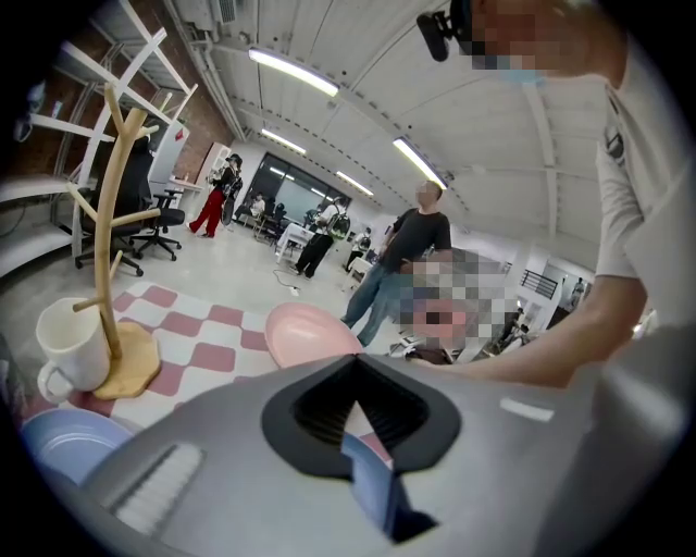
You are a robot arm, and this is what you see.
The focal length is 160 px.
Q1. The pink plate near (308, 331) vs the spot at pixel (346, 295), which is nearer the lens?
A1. Closer: the pink plate near (308, 331)

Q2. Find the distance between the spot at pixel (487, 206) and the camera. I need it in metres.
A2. Maybe 2.512 metres.

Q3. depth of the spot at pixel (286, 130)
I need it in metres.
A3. The camera is 2.999 metres from the spot at pixel (286, 130).

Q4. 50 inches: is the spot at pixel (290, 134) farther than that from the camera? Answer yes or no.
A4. yes

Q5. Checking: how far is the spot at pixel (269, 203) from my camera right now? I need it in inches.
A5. 177.2 inches or so.

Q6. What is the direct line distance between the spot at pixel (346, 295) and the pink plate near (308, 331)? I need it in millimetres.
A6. Around 2710 millimetres.

